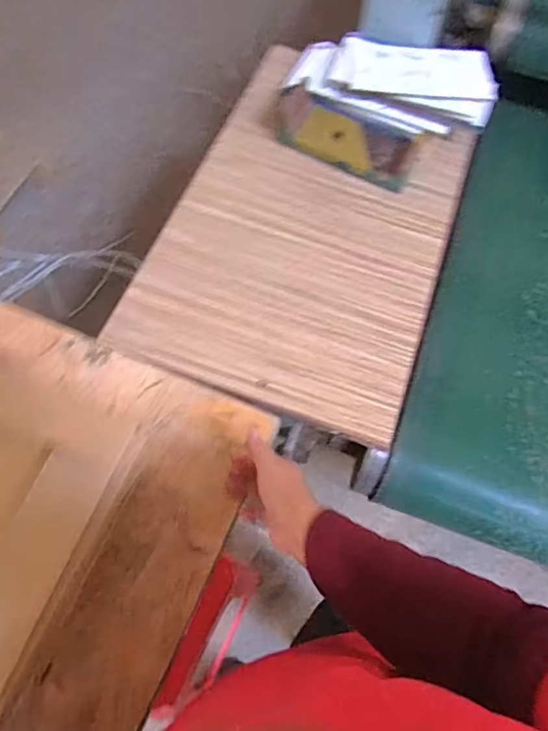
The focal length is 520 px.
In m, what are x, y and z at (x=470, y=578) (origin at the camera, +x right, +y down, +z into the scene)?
(0.150, 0.162, 0.396)

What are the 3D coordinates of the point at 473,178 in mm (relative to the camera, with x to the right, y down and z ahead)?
(371, -348, 969)

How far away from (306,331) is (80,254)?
1.20 meters

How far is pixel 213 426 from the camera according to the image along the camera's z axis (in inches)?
25.28

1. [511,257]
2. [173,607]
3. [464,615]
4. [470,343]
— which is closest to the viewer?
[464,615]

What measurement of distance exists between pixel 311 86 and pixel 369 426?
59.7cm

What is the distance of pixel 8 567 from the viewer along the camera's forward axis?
1.295 ft

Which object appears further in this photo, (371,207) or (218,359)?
(371,207)

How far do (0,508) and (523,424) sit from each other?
665 mm

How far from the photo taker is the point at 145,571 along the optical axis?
56.3 cm

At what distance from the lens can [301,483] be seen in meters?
0.53

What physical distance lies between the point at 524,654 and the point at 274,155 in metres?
0.80

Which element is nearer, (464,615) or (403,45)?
(464,615)

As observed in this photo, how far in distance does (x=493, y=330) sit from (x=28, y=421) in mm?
687

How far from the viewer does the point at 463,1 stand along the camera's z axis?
96.3cm

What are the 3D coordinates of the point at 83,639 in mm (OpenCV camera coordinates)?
(-197, 283, 535)

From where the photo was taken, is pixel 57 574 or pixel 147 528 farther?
pixel 147 528

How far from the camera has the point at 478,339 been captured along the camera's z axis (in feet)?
2.66

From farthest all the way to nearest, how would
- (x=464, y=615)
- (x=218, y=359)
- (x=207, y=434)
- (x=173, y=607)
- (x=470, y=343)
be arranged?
1. (x=470, y=343)
2. (x=218, y=359)
3. (x=207, y=434)
4. (x=173, y=607)
5. (x=464, y=615)

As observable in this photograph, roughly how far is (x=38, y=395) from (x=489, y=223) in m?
0.83

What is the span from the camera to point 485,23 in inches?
37.19

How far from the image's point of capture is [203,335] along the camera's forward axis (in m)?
0.73

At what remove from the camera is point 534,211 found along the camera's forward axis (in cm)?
96.0
